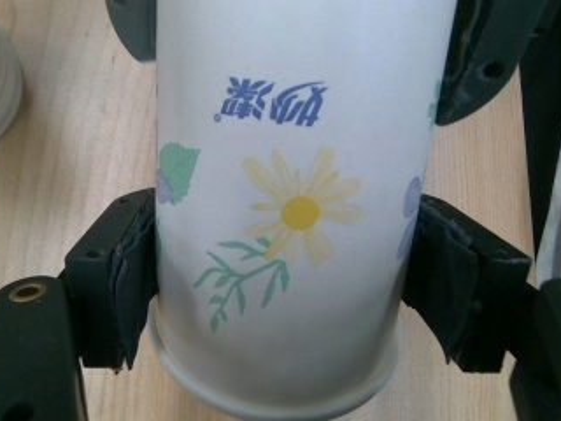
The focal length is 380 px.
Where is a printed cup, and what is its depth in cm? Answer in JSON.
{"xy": [300, 81], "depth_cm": 5.3}
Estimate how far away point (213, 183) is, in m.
0.06
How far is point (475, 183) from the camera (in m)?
0.18
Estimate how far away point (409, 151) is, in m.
0.06
